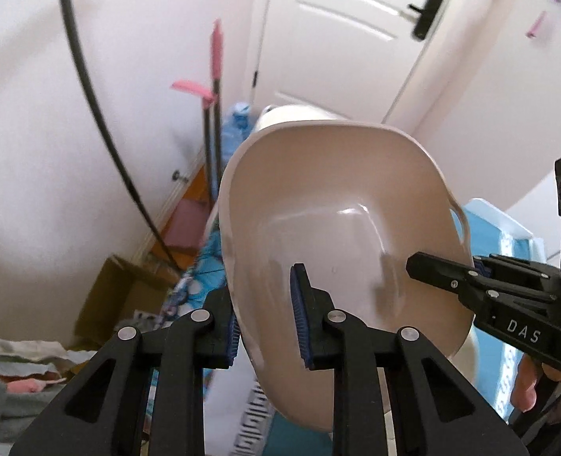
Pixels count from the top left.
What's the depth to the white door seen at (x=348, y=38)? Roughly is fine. Somewhere near 0.74 meters.
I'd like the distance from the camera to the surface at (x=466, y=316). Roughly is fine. The camera is 0.12 meters from the surface at (x=466, y=316).
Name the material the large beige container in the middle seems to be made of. Smooth plastic
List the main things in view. A large beige container, black gripper parts, a white door, pink-tipped poles, a cardboard box, some fabric and part of a hand are in view.
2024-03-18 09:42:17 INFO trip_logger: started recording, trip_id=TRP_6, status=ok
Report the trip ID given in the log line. The trip ID is TRP_6.
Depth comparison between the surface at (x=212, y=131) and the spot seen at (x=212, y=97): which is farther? It would be the surface at (x=212, y=131).
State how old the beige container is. Can't tell from the photo
